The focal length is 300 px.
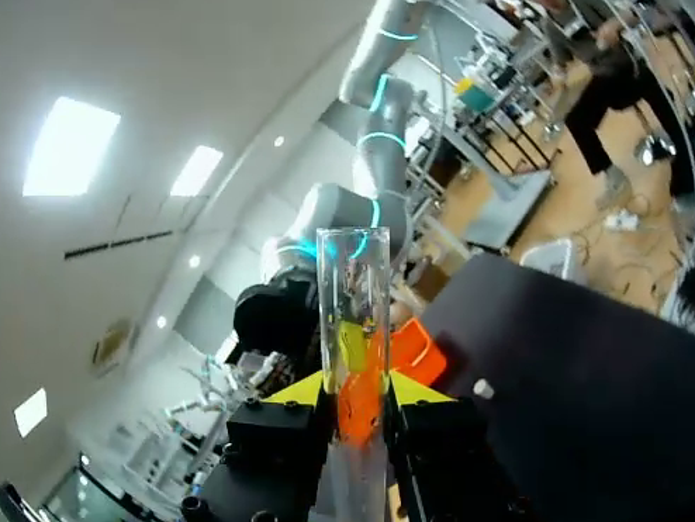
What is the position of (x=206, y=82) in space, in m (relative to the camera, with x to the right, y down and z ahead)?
(-1.169, -1.467, 1.937)

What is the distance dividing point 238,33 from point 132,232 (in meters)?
2.081

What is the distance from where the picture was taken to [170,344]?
214.95 inches

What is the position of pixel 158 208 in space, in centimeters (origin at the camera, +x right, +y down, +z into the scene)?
(-196.7, -54.1, 262.9)

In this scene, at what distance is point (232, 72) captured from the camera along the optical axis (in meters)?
2.139

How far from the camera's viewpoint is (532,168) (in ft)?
7.729

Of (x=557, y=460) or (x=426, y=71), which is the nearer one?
(x=557, y=460)

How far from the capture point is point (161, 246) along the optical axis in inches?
126.32

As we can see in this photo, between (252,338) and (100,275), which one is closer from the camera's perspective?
(252,338)

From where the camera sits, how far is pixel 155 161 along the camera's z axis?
2080 millimetres

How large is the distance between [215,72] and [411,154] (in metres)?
3.710

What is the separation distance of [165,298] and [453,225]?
172.80 inches

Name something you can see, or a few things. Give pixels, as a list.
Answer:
- test tube (353,290)

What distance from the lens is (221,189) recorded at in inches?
143.18

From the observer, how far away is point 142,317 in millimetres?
3795

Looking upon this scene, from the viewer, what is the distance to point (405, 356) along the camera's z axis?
2.074 ft

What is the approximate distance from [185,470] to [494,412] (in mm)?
5055

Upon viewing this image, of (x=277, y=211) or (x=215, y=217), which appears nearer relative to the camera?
(x=215, y=217)
